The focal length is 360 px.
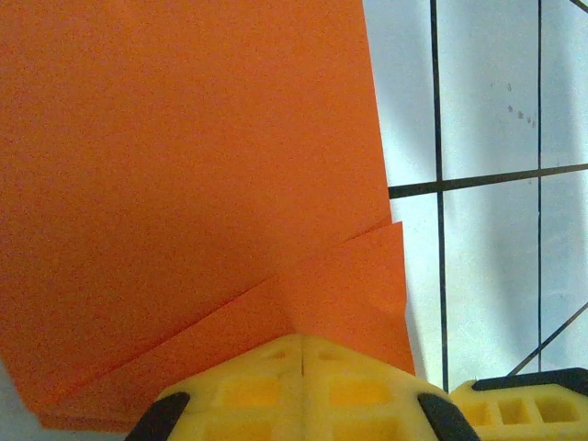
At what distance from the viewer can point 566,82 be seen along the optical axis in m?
0.214

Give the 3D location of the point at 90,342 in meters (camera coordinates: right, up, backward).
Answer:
(-0.037, -0.022, -0.066)

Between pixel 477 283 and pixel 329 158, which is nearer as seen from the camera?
pixel 329 158

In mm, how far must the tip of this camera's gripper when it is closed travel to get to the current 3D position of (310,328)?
8

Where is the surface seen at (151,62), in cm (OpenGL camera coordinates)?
(-2.7, 3.1, -7.0)

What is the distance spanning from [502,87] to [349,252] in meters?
0.119

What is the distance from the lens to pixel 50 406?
2.47 inches

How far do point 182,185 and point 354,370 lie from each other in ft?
0.168

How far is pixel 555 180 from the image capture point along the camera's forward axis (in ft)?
0.690

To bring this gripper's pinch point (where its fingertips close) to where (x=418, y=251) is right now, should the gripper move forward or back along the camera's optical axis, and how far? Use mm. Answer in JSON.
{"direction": "forward", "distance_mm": 35}

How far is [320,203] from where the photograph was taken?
3.86 inches

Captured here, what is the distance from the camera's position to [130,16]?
6.7cm

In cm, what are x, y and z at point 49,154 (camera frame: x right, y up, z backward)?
(-4.1, 1.1, -6.1)

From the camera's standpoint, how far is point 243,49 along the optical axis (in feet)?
0.269

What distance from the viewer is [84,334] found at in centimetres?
6.5

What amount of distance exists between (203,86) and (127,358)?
0.057 metres

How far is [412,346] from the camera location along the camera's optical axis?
13.0cm

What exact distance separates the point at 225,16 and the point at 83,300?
0.213 ft

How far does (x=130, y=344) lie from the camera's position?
0.070 m

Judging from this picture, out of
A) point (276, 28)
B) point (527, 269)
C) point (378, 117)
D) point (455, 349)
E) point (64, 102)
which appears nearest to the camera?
point (64, 102)

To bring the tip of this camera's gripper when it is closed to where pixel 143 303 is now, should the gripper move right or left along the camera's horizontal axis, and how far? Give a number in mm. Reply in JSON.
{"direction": "left", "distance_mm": 31}

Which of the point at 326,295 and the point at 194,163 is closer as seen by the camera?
the point at 194,163

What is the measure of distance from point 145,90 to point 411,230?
0.305 feet

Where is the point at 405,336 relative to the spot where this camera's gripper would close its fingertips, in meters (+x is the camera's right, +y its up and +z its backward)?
(0.037, -0.005, -0.029)

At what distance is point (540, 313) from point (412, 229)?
0.451 ft

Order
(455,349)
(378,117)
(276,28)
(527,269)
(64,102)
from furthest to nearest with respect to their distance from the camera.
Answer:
(527,269) → (455,349) → (378,117) → (276,28) → (64,102)

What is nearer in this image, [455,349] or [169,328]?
[169,328]
